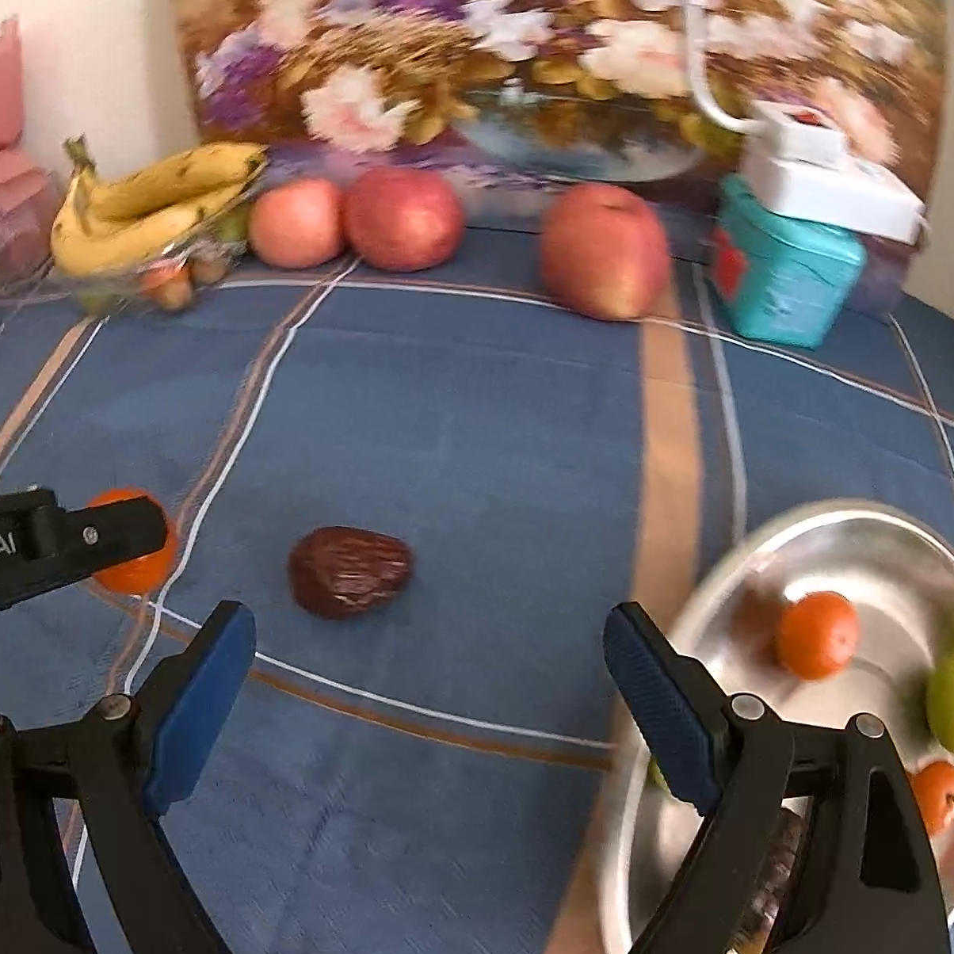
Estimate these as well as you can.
If someone at the camera is told to take the rightmost of the two, which do they pick, the tangerine seen at (817,632) or the wrinkled brown date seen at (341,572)?
the tangerine
As the camera sees it, on which side, right or left, is the wrinkled brown date free to be touched without a sideways swipe also catching the tangerine seen at (817,632)?
left
Would turning the camera to the left make the steel bowl seen at (826,536) drift toward the edge of the frame?
yes
